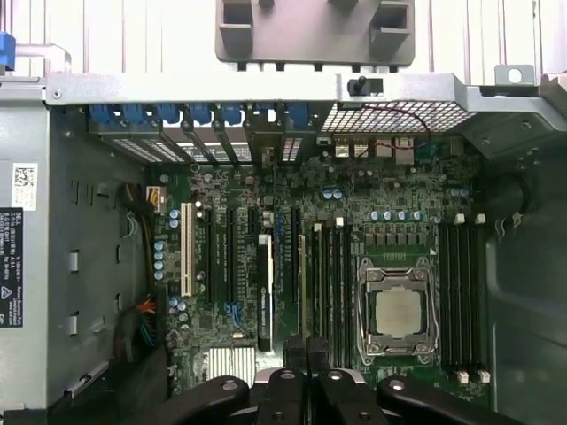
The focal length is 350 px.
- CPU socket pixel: (396, 311)
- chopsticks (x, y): not found
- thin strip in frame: true
